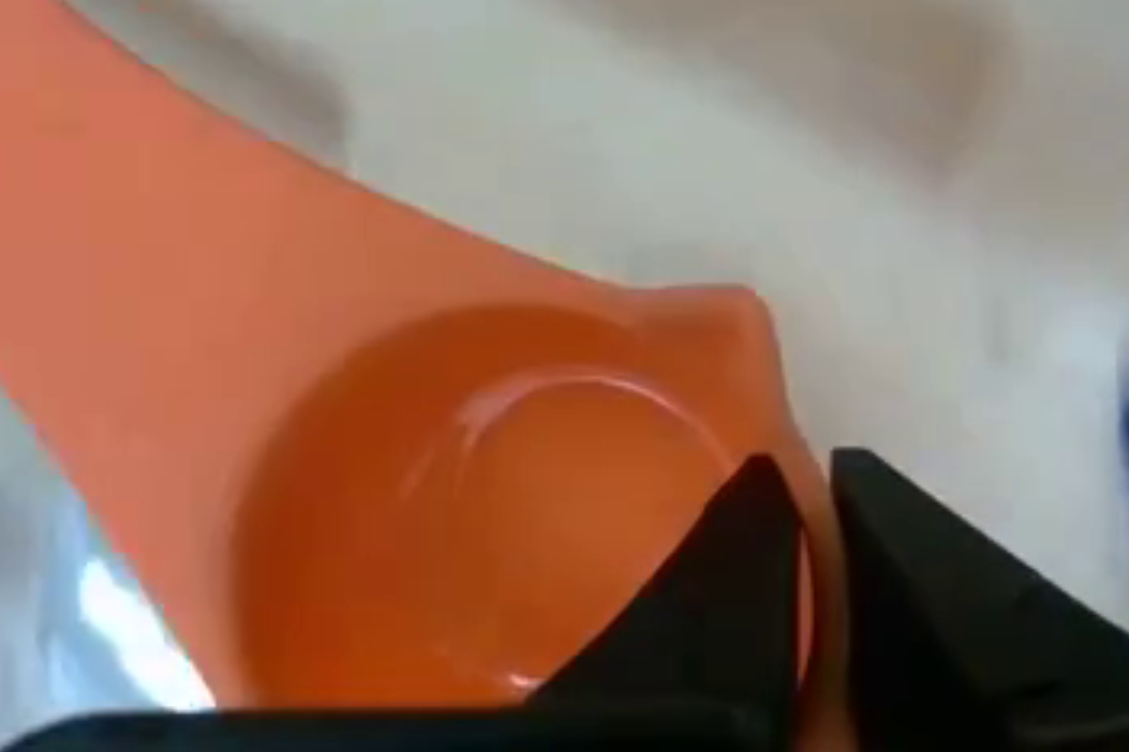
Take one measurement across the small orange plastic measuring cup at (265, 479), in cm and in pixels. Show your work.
Actual size: about 5.0 cm
Edge pixels: (187, 649), (395, 203)
Size in pixels = sqrt((395 - 187)^2 + (649 - 203)^2) = 492 px
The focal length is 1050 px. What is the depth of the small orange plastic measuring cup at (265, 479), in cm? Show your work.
Distance = focal length * actual size / size in pixels = 1050 * 5.0 / 492 = 10.7 cm
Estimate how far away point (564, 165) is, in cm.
25.1
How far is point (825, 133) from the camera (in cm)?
21.8
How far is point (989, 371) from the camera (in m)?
0.215
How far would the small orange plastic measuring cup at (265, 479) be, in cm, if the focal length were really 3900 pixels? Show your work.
Distance = focal length * actual size / size in pixels = 3900 * 5.0 / 492 = 39.6 cm
